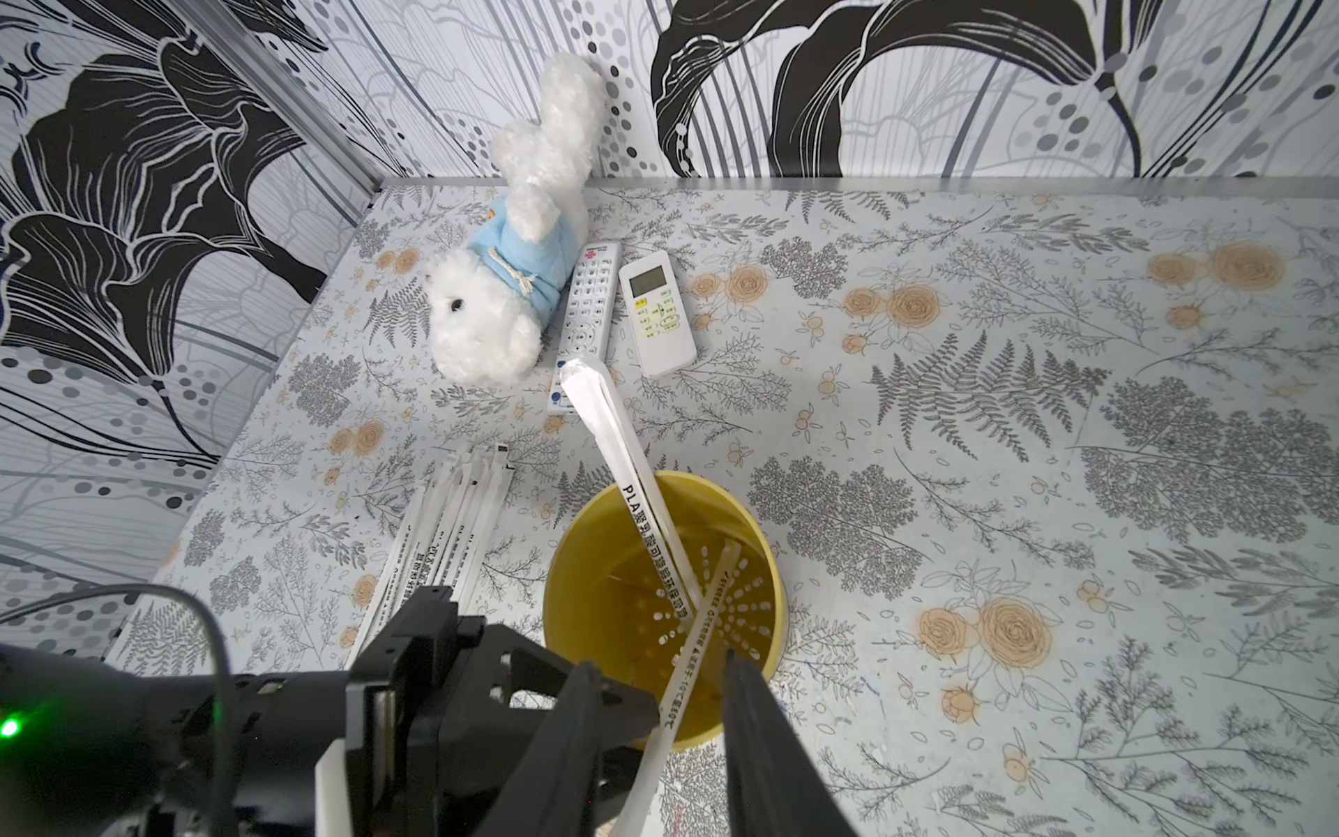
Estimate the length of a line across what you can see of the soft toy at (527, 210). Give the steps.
Physical size ≈ 30.1 cm
Opposite edges: (456, 381), (588, 65)
Size in pixels = √((588 − 456)² + (381 − 65)²) = 342 px
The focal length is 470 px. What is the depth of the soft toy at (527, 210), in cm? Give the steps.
Distance = focal length × physical size ÷ size in pixels = 470 × 30.1 ÷ 342 = 41.4 cm
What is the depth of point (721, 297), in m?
0.455
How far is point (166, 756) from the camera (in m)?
0.141
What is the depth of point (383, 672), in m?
0.139
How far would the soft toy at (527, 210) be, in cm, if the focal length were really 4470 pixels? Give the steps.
Distance = focal length × physical size ÷ size in pixels = 4470 × 30.1 ÷ 342 = 393.4 cm
